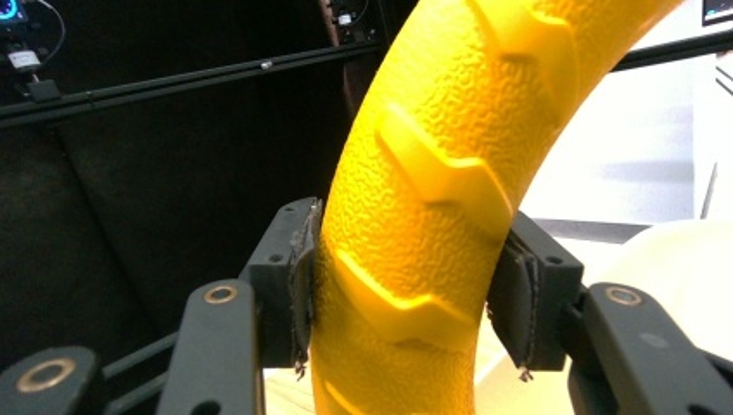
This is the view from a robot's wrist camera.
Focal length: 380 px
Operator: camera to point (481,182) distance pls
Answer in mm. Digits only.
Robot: 67
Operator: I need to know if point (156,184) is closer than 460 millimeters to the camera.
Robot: No
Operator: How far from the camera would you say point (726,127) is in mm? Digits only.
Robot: 1742
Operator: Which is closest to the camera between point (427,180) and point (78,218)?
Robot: point (427,180)
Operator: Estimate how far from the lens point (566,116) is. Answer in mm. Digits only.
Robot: 70
